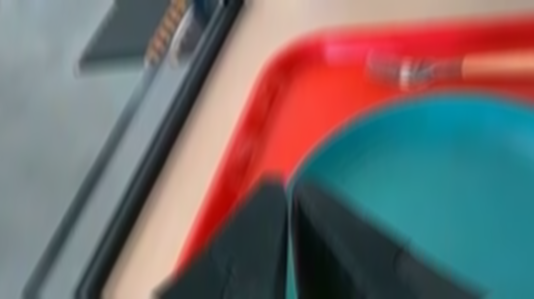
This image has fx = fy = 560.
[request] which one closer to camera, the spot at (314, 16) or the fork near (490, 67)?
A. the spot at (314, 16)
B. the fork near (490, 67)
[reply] B.
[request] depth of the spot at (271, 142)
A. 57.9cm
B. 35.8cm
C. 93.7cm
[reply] A.
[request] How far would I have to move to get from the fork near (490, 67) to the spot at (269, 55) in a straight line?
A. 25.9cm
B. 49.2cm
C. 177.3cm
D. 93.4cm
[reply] A.
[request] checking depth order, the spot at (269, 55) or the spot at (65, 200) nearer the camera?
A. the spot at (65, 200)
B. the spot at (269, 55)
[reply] B.
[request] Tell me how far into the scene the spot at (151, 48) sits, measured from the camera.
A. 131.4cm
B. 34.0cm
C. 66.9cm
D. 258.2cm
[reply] D.
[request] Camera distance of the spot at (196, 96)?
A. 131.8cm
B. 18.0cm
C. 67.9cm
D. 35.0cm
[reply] C.
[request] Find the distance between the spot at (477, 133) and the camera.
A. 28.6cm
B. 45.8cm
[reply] B.
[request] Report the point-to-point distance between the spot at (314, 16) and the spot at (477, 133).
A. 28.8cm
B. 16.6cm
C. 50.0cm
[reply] A.
